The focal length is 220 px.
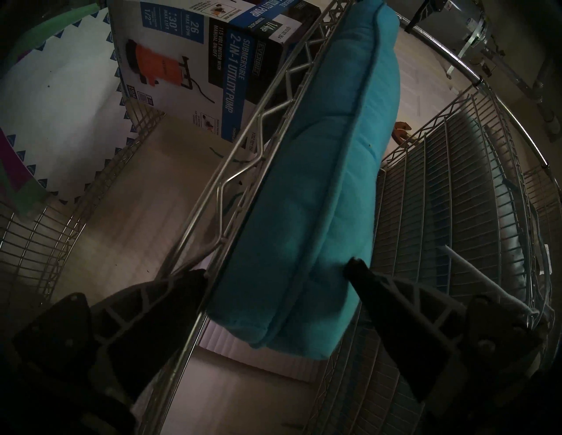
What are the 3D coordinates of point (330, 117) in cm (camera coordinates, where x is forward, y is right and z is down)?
(14.6, 3.7, -6.6)

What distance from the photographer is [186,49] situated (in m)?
0.293

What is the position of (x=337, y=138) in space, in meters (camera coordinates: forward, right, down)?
(0.134, 0.038, -0.047)

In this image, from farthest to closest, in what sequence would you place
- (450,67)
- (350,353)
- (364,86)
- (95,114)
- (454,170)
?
(450,67) > (350,353) > (454,170) > (95,114) > (364,86)

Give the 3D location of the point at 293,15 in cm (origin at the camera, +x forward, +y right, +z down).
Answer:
(28.8, 2.4, -30.5)

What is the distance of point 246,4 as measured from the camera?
271 millimetres

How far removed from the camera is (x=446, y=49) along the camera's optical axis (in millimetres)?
346

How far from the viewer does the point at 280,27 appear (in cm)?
26.4

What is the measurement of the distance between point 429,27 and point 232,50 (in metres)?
2.126

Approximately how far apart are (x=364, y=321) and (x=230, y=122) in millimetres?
542

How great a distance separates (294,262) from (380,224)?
0.589 m

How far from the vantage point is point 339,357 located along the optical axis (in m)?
0.506

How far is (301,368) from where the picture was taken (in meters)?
0.602

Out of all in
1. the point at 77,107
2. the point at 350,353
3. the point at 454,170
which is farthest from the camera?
the point at 350,353

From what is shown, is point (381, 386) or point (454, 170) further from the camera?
point (454, 170)

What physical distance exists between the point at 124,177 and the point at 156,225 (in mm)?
180

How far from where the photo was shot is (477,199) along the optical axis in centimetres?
33.1

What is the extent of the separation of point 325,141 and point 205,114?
35.3 cm

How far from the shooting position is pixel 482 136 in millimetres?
350

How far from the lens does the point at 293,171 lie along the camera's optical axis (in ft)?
0.414

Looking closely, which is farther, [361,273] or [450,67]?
[450,67]

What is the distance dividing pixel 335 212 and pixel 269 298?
0.057 meters
